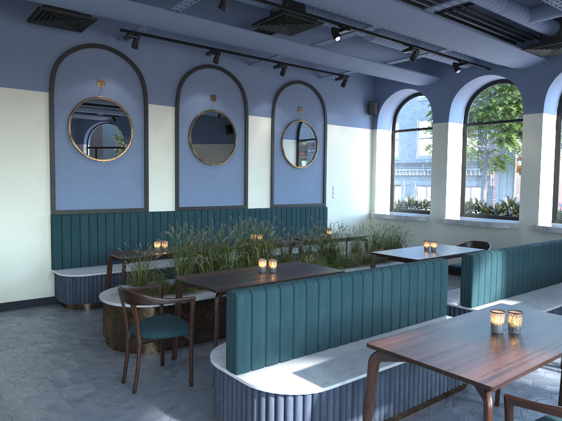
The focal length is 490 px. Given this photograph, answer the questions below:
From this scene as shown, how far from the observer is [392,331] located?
149 inches

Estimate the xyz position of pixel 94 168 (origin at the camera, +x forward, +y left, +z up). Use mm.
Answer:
(6472, 2478, 558)

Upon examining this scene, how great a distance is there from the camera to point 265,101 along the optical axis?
8.16 m

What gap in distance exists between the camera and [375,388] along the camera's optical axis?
8.46 ft

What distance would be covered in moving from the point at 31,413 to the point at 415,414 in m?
2.64

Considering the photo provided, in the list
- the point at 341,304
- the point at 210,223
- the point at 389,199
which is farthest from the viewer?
the point at 389,199

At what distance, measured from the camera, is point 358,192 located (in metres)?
9.71

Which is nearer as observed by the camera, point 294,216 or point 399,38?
point 399,38

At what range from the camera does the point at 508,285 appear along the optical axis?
4.92 m

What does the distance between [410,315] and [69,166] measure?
184 inches

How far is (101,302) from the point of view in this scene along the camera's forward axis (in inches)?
241

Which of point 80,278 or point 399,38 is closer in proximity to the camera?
point 80,278

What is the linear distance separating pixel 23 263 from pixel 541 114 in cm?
752

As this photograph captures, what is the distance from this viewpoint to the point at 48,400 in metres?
3.52

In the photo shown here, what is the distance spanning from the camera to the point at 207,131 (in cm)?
750

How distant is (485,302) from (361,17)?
3218mm

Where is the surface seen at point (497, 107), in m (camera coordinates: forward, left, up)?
(8.35, -3.72, 1.78)

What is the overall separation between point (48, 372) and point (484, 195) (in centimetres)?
732

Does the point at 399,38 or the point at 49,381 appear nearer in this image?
the point at 49,381

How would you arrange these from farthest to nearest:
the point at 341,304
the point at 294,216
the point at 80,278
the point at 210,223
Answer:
the point at 294,216, the point at 210,223, the point at 80,278, the point at 341,304

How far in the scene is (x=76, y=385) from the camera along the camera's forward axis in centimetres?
379

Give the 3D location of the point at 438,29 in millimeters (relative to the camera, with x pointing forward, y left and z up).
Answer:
(5700, -1848, 2118)

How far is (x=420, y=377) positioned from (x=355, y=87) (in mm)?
7128
